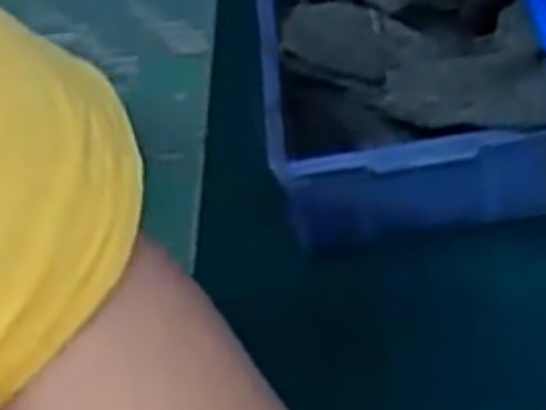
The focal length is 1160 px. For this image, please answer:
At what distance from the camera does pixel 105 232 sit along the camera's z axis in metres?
0.258

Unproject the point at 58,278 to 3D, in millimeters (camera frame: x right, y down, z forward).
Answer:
(-44, 15, 248)

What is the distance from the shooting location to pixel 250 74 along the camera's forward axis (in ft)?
1.364

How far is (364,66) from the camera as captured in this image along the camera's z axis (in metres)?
0.402

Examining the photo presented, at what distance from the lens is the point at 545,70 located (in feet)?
1.136

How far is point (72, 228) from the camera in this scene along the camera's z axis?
9.68 inches

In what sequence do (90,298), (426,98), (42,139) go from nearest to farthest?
1. (42,139)
2. (90,298)
3. (426,98)

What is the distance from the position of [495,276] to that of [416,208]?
35 mm

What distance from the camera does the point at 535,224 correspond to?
392 millimetres

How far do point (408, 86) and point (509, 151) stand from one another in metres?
0.044

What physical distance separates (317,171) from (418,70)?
0.055m

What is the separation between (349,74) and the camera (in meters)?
0.404

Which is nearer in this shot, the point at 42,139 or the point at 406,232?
the point at 42,139

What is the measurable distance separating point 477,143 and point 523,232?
50mm

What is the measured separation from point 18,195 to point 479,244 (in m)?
0.200

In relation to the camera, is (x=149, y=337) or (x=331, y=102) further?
(x=331, y=102)

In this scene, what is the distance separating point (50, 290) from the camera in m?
0.248

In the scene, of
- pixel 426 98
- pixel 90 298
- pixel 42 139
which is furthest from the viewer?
pixel 426 98

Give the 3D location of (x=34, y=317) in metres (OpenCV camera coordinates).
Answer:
(-0.049, 0.023, 0.250)

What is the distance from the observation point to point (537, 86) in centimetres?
34.8

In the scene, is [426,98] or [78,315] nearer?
[78,315]

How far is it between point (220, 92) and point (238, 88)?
1.0 centimetres

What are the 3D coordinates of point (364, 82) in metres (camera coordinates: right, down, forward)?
(0.032, -0.043, 0.402)
